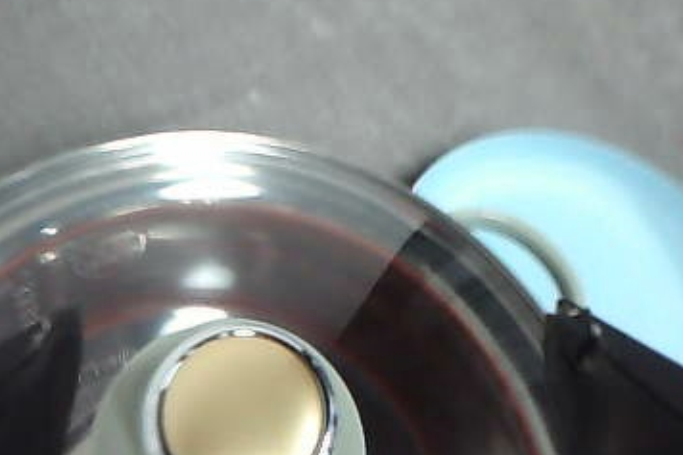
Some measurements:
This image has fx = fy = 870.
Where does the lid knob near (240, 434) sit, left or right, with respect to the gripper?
Left
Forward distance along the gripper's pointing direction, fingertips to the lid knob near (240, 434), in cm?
5.1 cm
